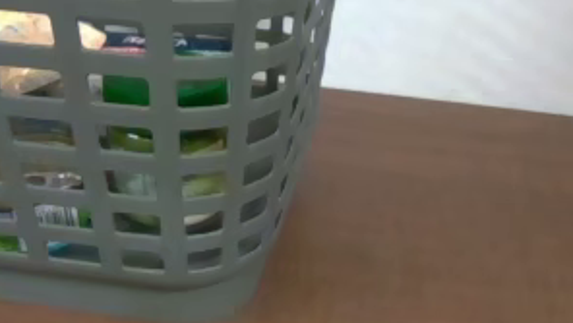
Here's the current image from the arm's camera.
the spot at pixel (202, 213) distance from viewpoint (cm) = 29.3
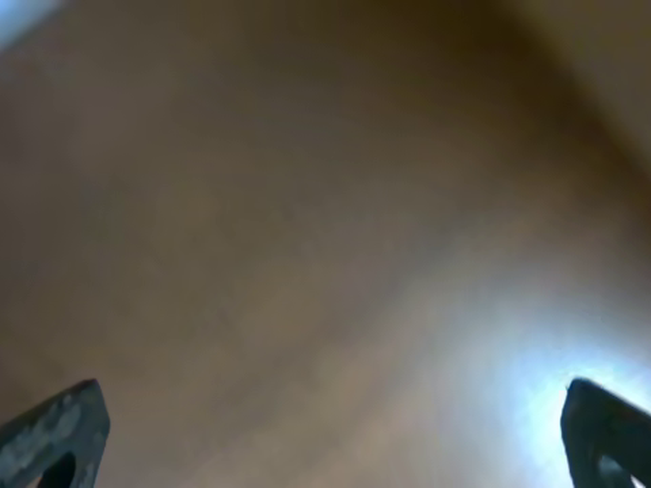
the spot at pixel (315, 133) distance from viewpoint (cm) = 40.2
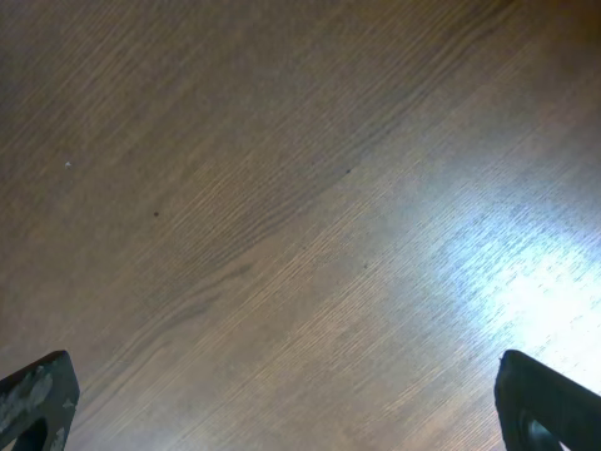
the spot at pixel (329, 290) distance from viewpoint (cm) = 34.6
